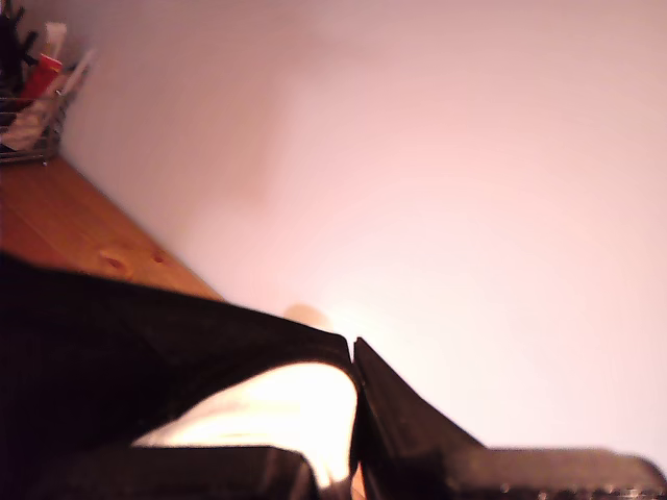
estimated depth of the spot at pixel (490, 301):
0.58 m
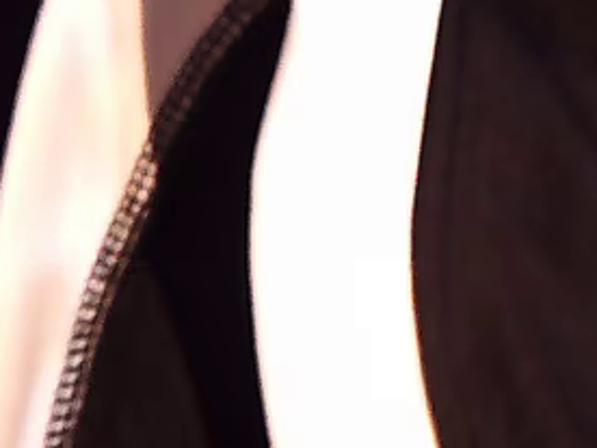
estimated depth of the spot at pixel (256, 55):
0.16 m
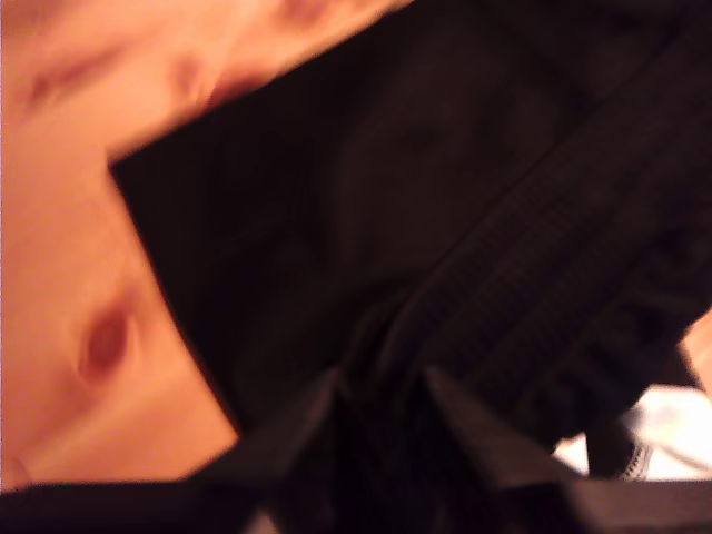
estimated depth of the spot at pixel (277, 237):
0.21 m
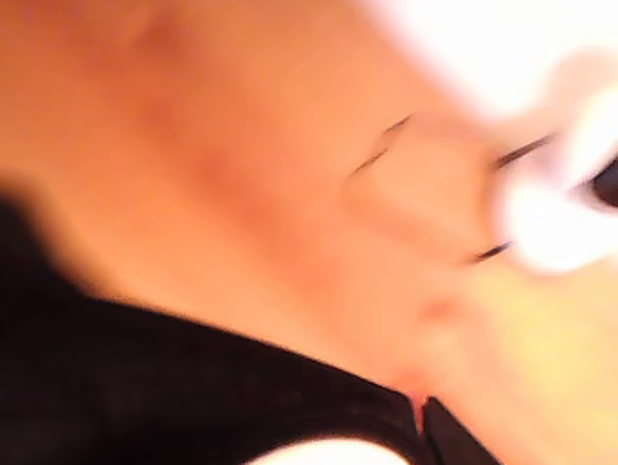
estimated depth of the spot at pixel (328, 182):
0.50 m
